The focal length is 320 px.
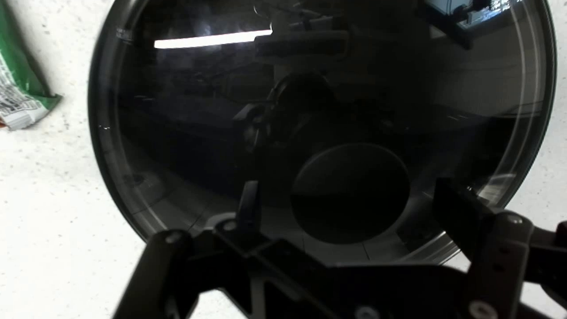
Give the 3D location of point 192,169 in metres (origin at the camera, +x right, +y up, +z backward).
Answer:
(-0.074, -0.011, -0.253)

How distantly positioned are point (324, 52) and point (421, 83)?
79mm

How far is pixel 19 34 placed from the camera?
21.6 cm

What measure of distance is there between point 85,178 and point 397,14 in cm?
27.4

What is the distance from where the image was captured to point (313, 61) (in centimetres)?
23.6

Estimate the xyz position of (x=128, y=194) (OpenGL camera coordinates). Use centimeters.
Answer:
(-10.2, -2.5, -21.0)

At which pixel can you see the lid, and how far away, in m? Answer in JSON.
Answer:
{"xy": [190, 115], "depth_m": 0.238}

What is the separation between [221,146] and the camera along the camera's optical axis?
25.2 cm

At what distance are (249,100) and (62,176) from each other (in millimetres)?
168

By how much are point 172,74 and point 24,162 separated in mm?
148

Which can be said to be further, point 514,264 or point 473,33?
point 473,33

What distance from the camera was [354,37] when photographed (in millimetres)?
231

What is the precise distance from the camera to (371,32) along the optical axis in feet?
0.752

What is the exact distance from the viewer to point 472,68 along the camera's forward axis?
234 millimetres

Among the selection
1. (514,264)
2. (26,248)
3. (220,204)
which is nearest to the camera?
(514,264)

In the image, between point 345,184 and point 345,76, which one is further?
point 345,76

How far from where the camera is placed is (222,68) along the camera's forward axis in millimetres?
230

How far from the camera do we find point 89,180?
0.270 meters
